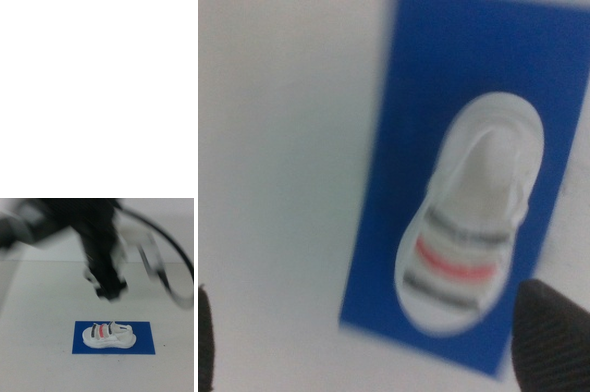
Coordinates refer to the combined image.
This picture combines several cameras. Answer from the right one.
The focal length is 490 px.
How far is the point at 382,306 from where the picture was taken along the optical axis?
0.285 m

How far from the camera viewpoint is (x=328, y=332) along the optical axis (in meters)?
0.298

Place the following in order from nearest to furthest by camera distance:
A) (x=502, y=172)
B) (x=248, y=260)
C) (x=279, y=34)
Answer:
(x=502, y=172), (x=279, y=34), (x=248, y=260)

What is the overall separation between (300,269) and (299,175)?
2.26 inches

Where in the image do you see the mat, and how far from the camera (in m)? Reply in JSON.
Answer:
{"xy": [564, 99], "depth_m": 0.252}

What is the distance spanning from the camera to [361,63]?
266 millimetres

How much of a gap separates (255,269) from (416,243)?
10.5 centimetres

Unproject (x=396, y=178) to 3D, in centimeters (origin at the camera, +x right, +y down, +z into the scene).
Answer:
(0.1, -1.0, 27.2)

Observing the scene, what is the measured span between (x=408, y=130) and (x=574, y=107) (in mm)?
82

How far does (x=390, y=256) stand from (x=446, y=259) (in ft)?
0.121

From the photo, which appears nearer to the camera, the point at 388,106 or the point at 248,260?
the point at 388,106

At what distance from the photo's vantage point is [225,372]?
1.049 ft

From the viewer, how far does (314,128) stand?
0.278 metres

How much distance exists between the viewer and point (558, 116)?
0.834 feet

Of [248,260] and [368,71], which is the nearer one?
[368,71]

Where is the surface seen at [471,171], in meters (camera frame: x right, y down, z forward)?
(0.039, -0.012, 0.252)

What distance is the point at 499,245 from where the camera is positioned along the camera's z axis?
0.254 metres

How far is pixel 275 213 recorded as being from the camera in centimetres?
29.3
